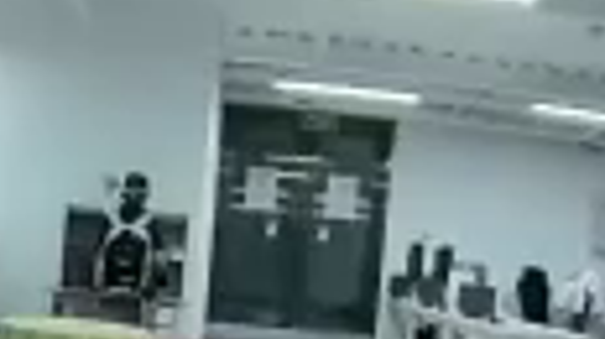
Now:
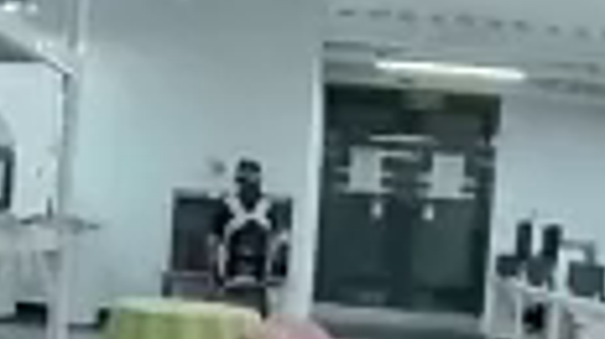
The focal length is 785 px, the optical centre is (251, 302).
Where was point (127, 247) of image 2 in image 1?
[15, 264]
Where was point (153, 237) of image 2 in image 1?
[43, 254]
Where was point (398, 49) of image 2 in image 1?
[296, 70]
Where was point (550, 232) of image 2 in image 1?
[442, 253]
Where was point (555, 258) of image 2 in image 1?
[446, 279]
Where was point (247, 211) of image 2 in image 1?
[124, 223]
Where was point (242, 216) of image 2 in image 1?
[118, 228]
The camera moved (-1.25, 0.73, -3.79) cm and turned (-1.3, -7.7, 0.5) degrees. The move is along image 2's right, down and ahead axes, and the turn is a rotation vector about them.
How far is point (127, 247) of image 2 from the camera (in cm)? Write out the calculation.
In image 1: (15, 264)
Lens distortion: small
Corrected for the turn = (15, 264) rotated by (1.3, 7.7, -0.5) degrees = (126, 249)
Disparity in y = 249 − 247 = 2 px, too small to triangulate
Estimated depth ≈ 525.9 cm
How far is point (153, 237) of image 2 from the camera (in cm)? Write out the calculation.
In image 1: (43, 254)
Lens distortion: small
Corrected for the turn = (43, 254) rotated by (1.3, 7.7, -0.5) degrees = (152, 239)
Disparity in y = 239 − 237 = 2 px, too small to triangulate
Estimated depth ≈ 521.9 cm
